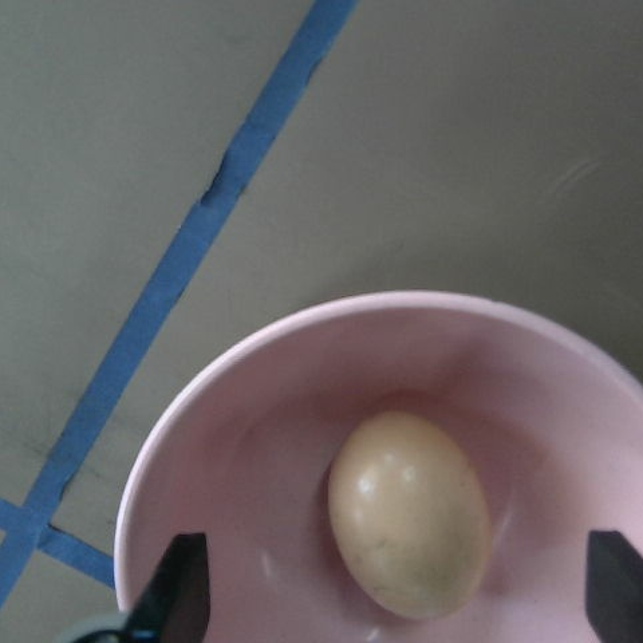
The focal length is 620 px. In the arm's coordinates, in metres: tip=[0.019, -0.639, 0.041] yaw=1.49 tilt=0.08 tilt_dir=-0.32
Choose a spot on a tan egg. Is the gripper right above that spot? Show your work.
Tan egg: pixel (409, 508)
Spot straight below the gripper: (392, 536)
Gap right in the picture ≈ 0.005 m
Gap up in the picture ≈ 0.006 m
Picture right, in the arm's axes = (cos(yaw), sin(yaw)) = (cos(1.49), sin(1.49)) = (0.081, 0.997)
Picture up, in the arm's axes = (-sin(yaw), cos(yaw)) = (-0.997, 0.081)
Move = gap right * picture right + gap up * picture up = 0.005 * (0.081, 0.997) + 0.006 * (-0.997, 0.081) = (-0.006, 0.005) m
Goal = tip + move = (0.019, -0.639) + (-0.006, 0.005) = (0.013, -0.634) m
Length of the move = sqrt((-0.006)^2 + 0.005^2) = 0.008 m
Lined up (within 0.02 m)? 0.008 < 0.02, so yes
